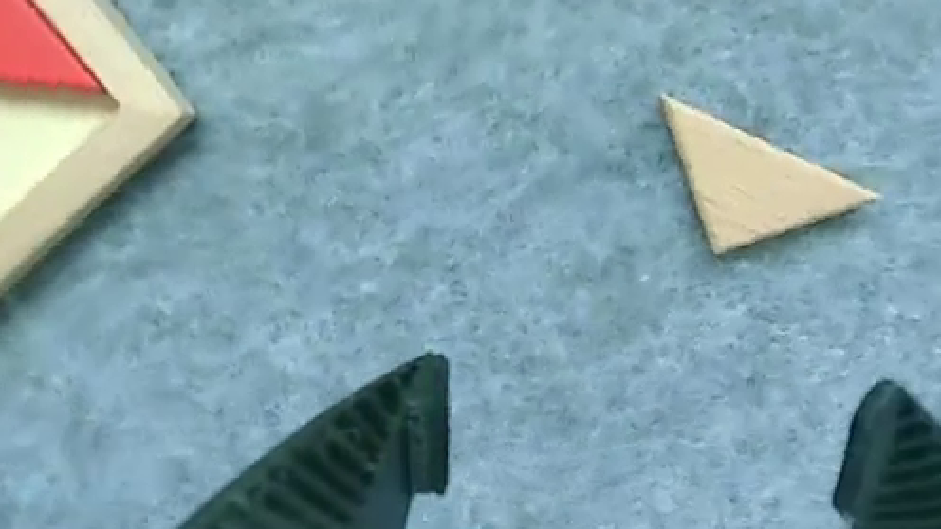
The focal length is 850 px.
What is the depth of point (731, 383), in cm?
18.7
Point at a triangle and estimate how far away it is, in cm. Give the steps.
Location: (754, 182)
Edges: (720, 252), (770, 144)
Apparent span = sqrt((770 - 720)^2 + (252 - 144)^2) = 119 px
Real span ≈ 2.4 cm
Distance = focal length * real span / apparent span = 850 * 2.4 / 119 = 17.1 cm
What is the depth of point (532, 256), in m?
0.185
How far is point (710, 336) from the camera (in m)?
0.185
